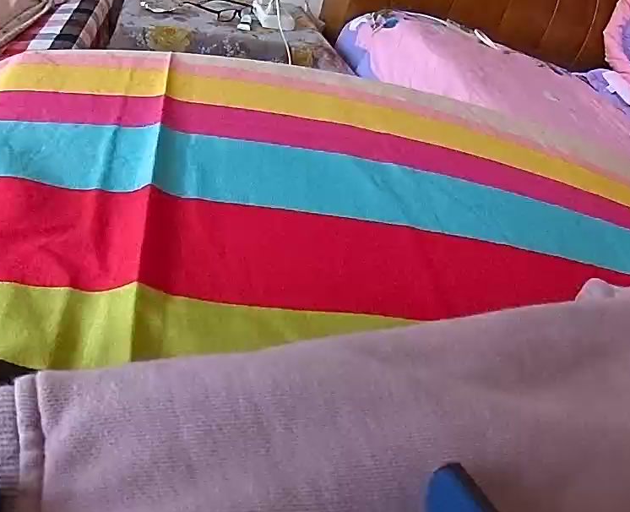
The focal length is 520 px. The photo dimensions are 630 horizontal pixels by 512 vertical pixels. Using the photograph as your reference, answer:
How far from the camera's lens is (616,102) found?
4.457 feet

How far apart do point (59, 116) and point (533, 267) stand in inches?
11.83

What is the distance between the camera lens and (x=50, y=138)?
261 millimetres

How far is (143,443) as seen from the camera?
0.326 feet

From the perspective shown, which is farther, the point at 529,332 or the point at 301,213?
the point at 301,213

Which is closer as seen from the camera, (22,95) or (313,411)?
(313,411)

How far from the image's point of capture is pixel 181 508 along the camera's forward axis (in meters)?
0.091

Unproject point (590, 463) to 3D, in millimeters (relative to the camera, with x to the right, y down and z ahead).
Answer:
(88, 59, 136)

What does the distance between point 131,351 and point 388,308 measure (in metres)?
0.117

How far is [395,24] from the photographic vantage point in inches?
45.63

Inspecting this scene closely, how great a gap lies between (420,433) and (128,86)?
11.71 inches

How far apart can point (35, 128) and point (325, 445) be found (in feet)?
0.837

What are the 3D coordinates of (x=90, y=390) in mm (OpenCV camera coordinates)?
(-51, 30, 109)

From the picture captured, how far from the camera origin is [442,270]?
270 mm

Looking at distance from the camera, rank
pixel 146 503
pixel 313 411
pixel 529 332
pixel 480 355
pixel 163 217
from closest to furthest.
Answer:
pixel 146 503
pixel 313 411
pixel 480 355
pixel 529 332
pixel 163 217

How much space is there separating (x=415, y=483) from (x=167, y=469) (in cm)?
5.7

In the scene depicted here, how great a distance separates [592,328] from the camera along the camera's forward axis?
0.209m

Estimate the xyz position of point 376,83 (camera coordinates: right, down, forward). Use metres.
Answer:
(0.057, -0.150, 0.435)

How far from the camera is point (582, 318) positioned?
0.688 feet

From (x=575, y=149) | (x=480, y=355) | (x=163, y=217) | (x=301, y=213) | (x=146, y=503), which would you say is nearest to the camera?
(x=146, y=503)

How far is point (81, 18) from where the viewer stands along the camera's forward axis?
0.917 metres

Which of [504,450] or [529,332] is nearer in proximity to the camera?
[504,450]

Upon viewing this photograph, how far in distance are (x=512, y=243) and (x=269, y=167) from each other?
6.16 inches
